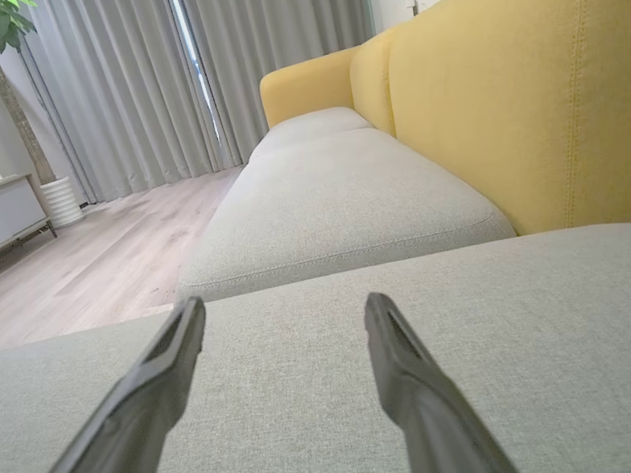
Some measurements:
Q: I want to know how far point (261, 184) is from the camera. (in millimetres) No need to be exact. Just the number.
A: 1030
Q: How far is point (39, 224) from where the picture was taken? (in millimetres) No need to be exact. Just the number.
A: 2631
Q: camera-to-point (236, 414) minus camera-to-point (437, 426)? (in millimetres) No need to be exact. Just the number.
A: 194
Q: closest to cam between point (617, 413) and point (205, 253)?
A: point (617, 413)
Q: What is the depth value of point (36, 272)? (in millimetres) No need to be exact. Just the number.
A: 2083
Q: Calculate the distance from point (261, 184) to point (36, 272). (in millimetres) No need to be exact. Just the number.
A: 1805
